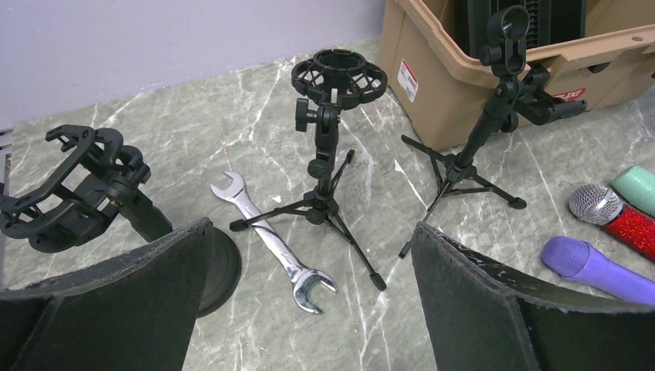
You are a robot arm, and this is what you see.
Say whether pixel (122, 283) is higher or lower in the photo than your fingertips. Lower
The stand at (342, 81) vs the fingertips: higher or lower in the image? Higher
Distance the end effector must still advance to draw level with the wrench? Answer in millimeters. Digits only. 83
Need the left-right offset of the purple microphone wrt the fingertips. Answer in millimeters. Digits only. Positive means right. +283
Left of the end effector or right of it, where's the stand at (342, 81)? right
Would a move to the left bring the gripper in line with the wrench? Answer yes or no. Yes
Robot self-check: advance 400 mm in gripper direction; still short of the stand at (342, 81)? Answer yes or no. No
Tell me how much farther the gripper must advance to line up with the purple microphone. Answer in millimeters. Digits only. 100
